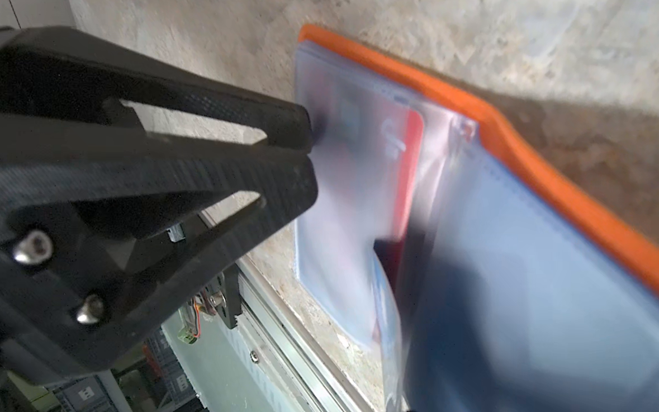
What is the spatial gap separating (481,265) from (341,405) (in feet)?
0.516

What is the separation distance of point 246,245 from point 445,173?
0.193ft

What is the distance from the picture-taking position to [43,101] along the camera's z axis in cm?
12.3

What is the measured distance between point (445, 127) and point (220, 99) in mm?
70

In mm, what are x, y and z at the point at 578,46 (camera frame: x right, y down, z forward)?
(47, -28, 65)

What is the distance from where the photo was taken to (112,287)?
0.112 metres

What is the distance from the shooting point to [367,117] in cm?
11.3

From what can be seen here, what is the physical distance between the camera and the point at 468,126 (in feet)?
0.276

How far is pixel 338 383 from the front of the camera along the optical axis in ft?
0.670

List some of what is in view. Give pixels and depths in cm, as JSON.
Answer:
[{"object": "red card", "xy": [409, 160], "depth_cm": 10.3}]

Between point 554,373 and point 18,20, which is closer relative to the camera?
point 554,373

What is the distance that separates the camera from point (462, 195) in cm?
8.7

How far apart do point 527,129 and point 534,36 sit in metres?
0.018

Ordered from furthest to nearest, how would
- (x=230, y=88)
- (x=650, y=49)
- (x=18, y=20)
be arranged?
(x=18, y=20)
(x=230, y=88)
(x=650, y=49)

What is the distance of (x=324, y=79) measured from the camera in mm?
125

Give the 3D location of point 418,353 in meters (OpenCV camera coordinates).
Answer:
(0.028, 0.043, 0.112)

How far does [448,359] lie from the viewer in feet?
0.329

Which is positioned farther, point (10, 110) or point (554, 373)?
point (10, 110)
